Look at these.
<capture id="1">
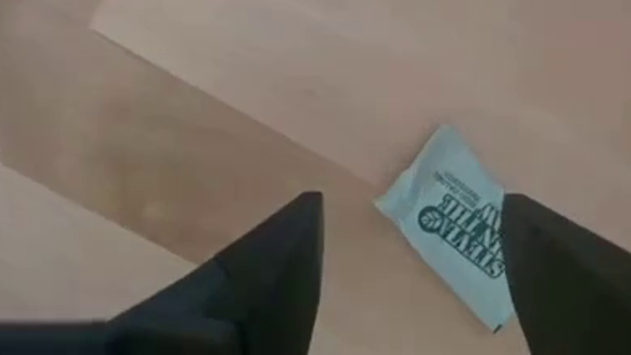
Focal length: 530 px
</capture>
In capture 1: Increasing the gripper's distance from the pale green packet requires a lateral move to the left.
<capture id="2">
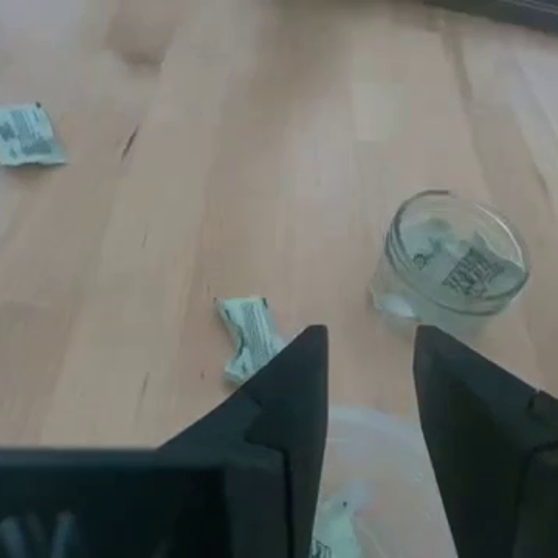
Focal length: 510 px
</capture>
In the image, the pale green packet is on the left.
